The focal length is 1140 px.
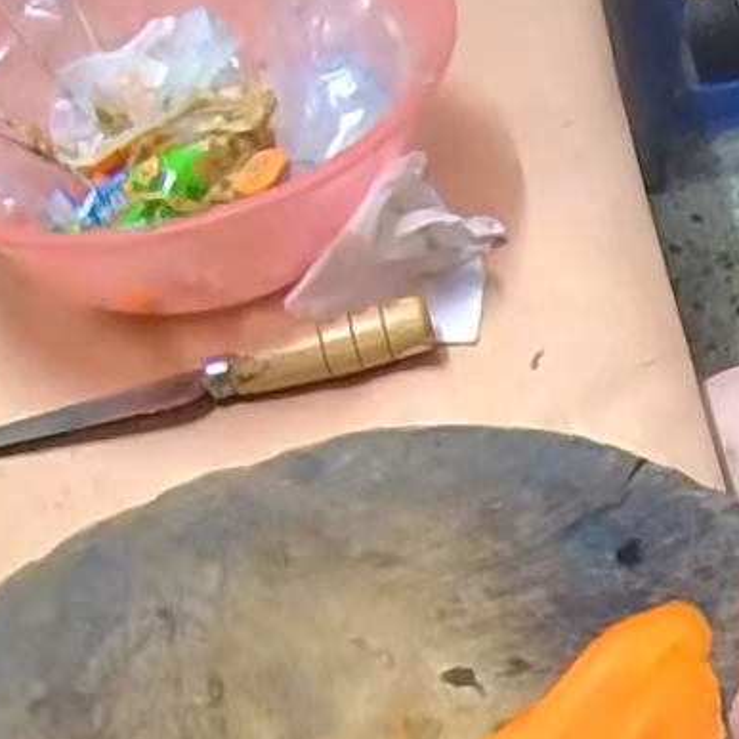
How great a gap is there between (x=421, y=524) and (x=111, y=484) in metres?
0.149

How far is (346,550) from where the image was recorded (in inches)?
14.72

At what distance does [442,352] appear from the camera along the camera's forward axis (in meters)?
0.478

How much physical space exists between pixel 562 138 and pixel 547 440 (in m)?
0.221

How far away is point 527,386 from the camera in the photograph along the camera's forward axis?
0.462 metres

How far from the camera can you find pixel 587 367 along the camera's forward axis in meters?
0.464

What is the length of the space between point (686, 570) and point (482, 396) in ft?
0.438

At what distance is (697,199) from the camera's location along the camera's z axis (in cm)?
156.8

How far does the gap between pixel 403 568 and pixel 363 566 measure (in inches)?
0.52

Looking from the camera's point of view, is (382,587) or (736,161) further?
(736,161)

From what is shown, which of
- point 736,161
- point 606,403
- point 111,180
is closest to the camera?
point 606,403

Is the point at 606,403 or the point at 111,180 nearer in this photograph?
the point at 606,403

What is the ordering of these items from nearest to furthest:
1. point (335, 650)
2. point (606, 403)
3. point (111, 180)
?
1. point (335, 650)
2. point (606, 403)
3. point (111, 180)

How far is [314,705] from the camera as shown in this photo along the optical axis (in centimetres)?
34.3

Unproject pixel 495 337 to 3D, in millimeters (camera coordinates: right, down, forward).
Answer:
(53, -14, 481)

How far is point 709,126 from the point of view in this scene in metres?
1.534

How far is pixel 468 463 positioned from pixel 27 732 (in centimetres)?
16.3

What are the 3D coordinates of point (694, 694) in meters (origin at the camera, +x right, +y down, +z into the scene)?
(0.091, 0.091, 0.318)

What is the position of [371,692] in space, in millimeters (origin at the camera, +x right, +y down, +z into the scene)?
(1, 97, 343)

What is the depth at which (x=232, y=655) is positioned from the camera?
0.358 meters

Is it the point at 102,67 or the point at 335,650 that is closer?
the point at 335,650

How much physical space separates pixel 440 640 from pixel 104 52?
345mm

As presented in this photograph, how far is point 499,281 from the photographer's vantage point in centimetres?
50.7
